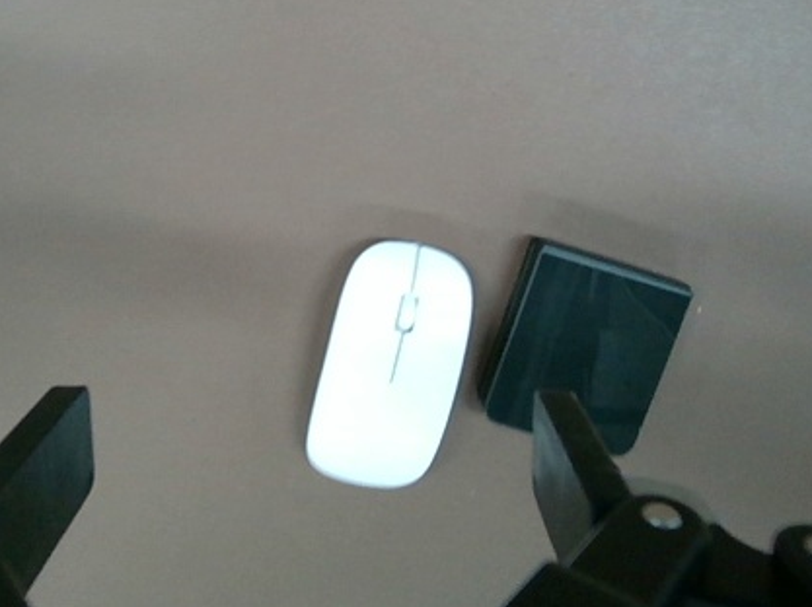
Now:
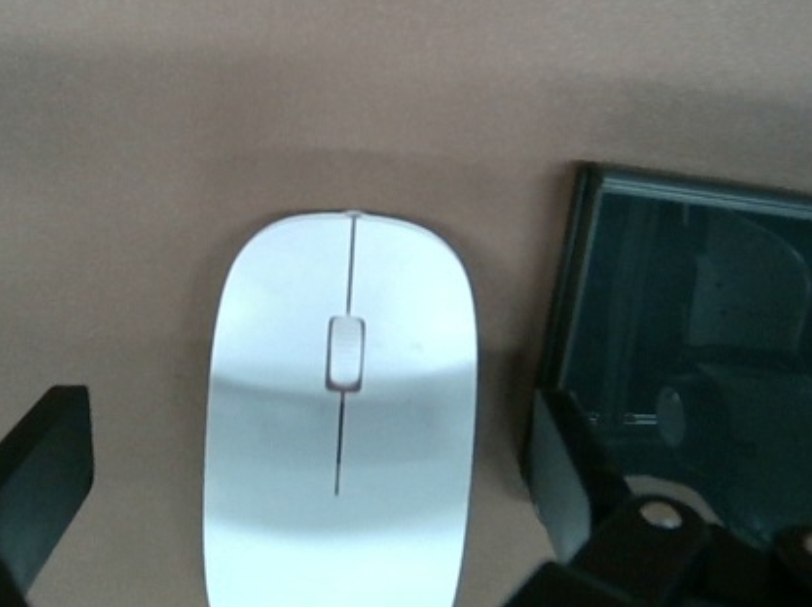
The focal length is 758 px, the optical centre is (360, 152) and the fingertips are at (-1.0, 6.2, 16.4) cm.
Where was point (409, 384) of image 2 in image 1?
[435, 335]
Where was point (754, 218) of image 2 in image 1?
[614, 278]
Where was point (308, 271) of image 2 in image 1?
[393, 269]
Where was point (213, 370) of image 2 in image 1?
[337, 315]
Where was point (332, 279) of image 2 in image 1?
[404, 275]
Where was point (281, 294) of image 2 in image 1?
[376, 279]
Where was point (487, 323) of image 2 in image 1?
[475, 314]
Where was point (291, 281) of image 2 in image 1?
[383, 273]
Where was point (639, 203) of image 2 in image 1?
[560, 261]
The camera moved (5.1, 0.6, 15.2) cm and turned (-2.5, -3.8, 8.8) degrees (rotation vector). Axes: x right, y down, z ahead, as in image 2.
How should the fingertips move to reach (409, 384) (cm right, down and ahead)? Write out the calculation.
In image 1: (435, 335)
Lens distortion: small
With the camera's turn undone = (435, 335) rotated by (2.5, 3.8, -8.8) degrees = (510, 285)
Disparity in x = 510 − 409 = 101 px
Pixels from centre = 510 − 360 = 150 px
Depth = (focal length × move right − pixels from centre × move ahead) / disparity = (758 × 5.1 − 150 × 15.2) / 101 = (3865.8 − 2280) / 101 = 1585.8 / 101 = 15.7 cm
Right of the camera = (x − centre x) × depth / focal length = (409 − 360) × 15.7 / 758 = 1.0 cm
Down from the camera = (y − centre y) × depth / focal length = (384 − 152) × 15.7 / 758 = 4.8 cm
From the fingertips = (right, down, depth) − fingertips = (1.0, 4.8, 15.7) − (-1.0, 6.2, 16.4) = (2.0, -1.4, -0.7) cm
Between the fingers? maybe
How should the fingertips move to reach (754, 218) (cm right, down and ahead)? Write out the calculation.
In image 1: (614, 278)
Lens distortion: small
With the camera's turn undone = (614, 278) rotated by (2.5, 3.8, -8.8) degrees = (684, 202)
Disparity in x = 684 − 754 = -70 px
Pixels from centre = 684 − 360 = 324 px
Depth = (focal length × move right − pixels from centre × move ahead) / disparity = (758 × 5.1 − 324 × 15.2) / (-70) = (3865.8 − 4924.8) / (-70) = -1059 / (-70) = 15.1 cm
Right of the camera = (x − centre x) × depth / focal length = (754 − 360) × 15.1 / 758 = 7.8 cm
Down from the camera = (y − centre y) × depth / focal length = (218 − 152) × 15.1 / 758 = 1.3 cm
From the fingertips = (right, down, depth) − fingertips = (7.8, 1.3, 15.1) − (-1.0, 6.2, 16.4) = (8.8, -4.9, -1.3) cm
Between the fingers? no
